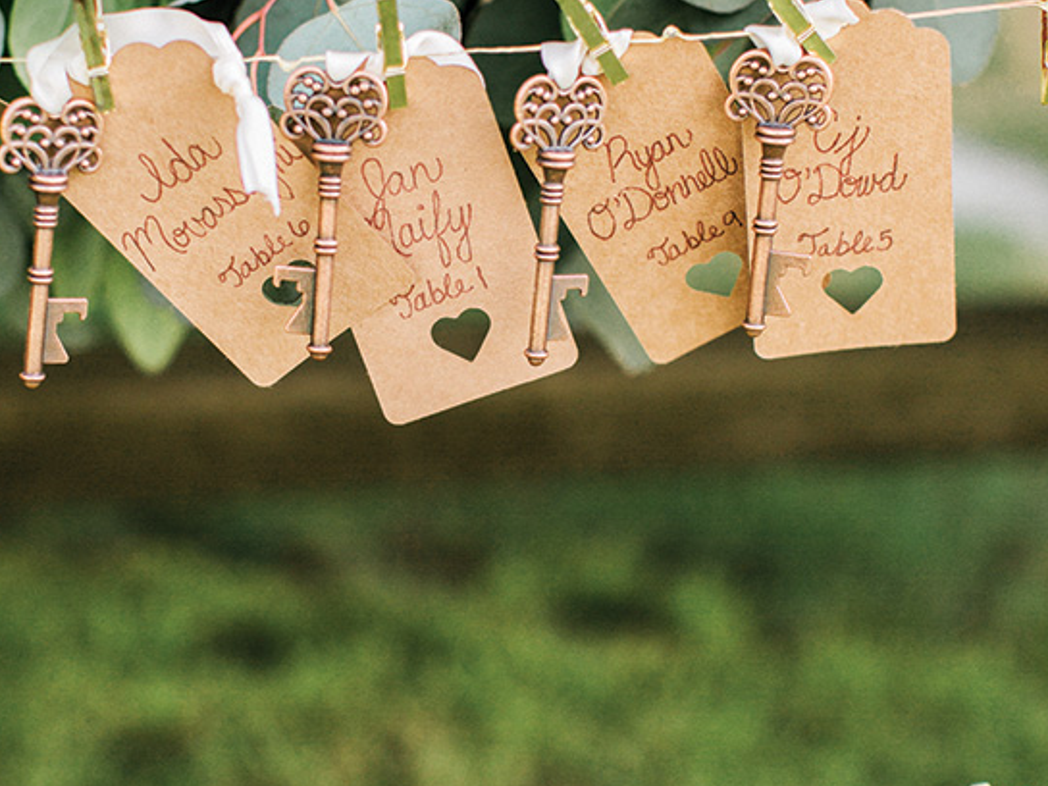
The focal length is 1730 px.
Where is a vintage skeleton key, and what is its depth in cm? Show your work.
Position in the image: (553, 155)
Opposite edges: (538, 363), (561, 89)
Apparent size = sqrt((561 - 538)**2 + (363 - 89)**2) = 275 px
True size ~ 6.9 cm
Depth = focal length * true size / apparent size = 1730 * 6.9 / 275 = 43.4 cm
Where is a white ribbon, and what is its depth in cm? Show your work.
Position in the image: (162, 35)
Opposite edges: (41, 41), (272, 122)
Apparent size = sqrt((272 - 41)**2 + (122 - 41)**2) = 245 px
True size ~ 6.0 cm
Depth = focal length * true size / apparent size = 1730 * 6.0 / 245 = 42.4 cm
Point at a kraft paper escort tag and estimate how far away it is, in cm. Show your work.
Position in the image: (447, 251)
Opposite edges: (436, 62), (455, 405)
Apparent size = sqrt((455 - 436)**2 + (405 - 62)**2) = 344 px
True size ~ 8.9 cm
Depth = focal length * true size / apparent size = 1730 * 8.9 / 344 = 44.8 cm
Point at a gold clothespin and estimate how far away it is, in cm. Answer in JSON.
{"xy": [392, 39], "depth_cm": 41.9}
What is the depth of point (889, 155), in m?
0.441
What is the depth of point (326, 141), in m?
0.426
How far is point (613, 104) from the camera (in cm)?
44.1
